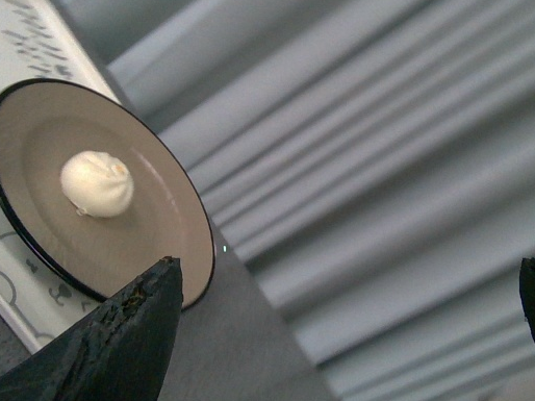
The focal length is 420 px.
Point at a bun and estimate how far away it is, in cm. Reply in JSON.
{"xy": [96, 183], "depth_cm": 31.7}
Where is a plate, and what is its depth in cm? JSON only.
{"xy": [39, 130], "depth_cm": 31.6}
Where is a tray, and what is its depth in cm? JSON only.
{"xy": [8, 36], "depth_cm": 41.7}
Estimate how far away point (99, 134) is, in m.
0.383
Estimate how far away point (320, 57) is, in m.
0.500
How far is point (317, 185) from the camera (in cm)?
54.4
